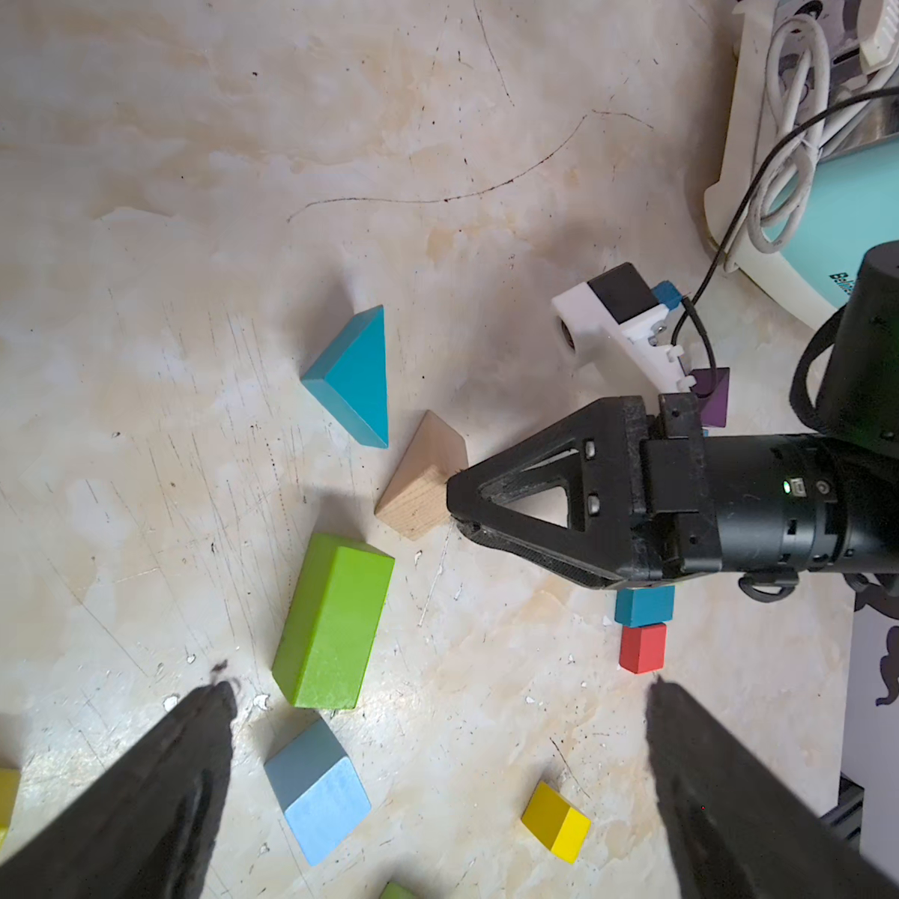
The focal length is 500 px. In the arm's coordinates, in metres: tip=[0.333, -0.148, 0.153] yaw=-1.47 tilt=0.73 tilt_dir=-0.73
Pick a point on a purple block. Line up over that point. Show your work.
Purple block: at (715, 396)
Going straight down, the gripper lands at: (245, 559)
Gap right in the image ≈ 0.321 m
Gap up in the image ≈ 0.074 m
Image right, in the arm's axes = (cos(yaw), sin(yaw)) = (cos(-1.47), sin(-1.47)) = (0.101, -0.995)
Image up, in the arm's axes = (-sin(yaw), cos(yaw)) = (0.995, 0.101)
Move = gap right × image right + gap up × image up = 0.321 × (0.101, -0.995) + 0.074 × (0.995, 0.101) = (0.106, -0.312) m
Target = tip + move = (0.333, -0.148) + (0.106, -0.312) = (0.439, -0.460) m
Distance to move = √(0.106² + (-0.312)²) = 0.330 m
Lined up already (within 0.02 m)? 0.330 ≥ 0.02, so no
